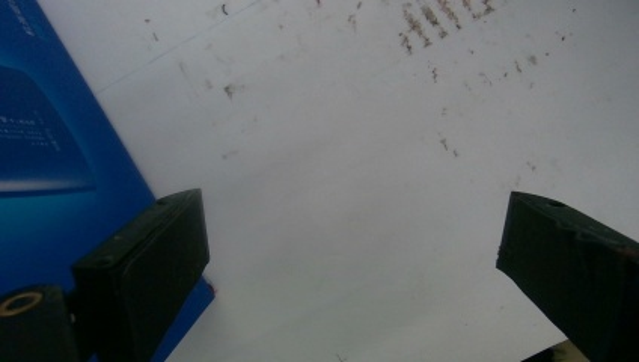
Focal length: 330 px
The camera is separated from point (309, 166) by 21.7 cm.
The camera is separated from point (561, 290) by 7.2 cm.
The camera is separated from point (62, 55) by 20.2 cm.
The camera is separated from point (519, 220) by 8.5 cm.
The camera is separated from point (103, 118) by 20.8 cm.
